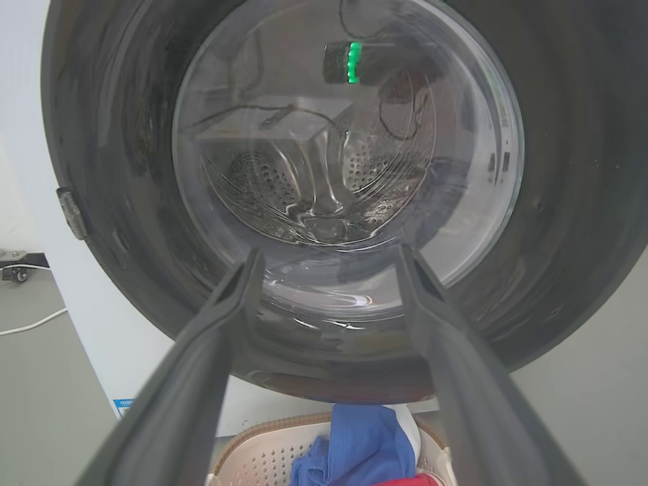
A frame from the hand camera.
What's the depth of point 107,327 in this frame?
roughly 41.0 cm
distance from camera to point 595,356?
roughly 71.7 cm
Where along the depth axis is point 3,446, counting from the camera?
roughly 56.1 cm
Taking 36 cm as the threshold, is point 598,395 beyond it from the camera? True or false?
true
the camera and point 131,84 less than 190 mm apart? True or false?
false
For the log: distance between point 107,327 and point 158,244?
roughly 15.7 cm
